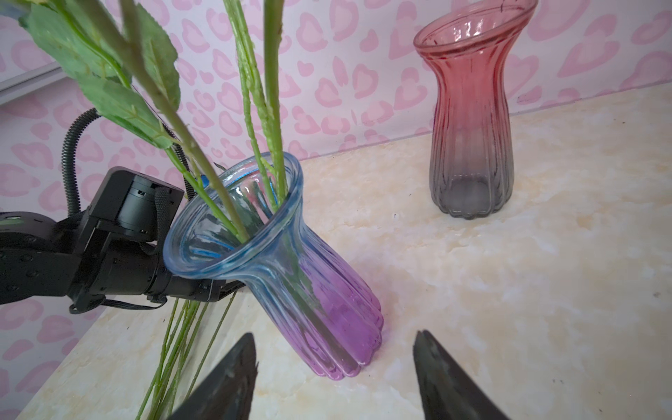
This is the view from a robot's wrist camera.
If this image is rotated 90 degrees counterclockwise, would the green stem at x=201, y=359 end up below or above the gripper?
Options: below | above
below
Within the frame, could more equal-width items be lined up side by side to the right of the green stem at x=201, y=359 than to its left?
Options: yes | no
yes
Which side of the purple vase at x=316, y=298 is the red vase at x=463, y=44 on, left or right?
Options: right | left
right
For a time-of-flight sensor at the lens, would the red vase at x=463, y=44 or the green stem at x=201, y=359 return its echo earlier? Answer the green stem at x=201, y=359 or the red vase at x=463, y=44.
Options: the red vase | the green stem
the red vase
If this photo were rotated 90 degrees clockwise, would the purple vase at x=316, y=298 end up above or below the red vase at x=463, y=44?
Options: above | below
above
